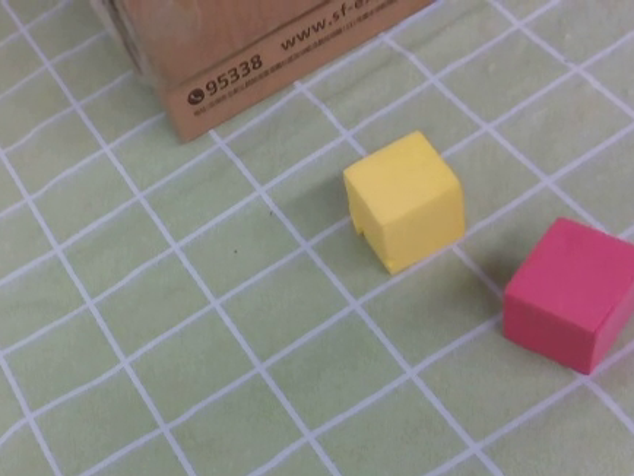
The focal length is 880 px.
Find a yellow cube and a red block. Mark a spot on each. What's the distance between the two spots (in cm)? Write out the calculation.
Yellow cube: pixel (405, 193), depth ≈ 34.6 cm
Red block: pixel (574, 292), depth ≈ 30.8 cm
Offset in the image plane ≈ 6.5 cm
Depth offset = 34.6 - 30.8 = 3.8 cm
Straight-line distance = sqrt(offset in the image plane^2 + depth offset^2) = sqrt(6.5^2 + 3.8^2) = 7.5 cm
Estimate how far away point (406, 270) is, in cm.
36.9
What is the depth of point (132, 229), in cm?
42.1
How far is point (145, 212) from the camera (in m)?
0.42
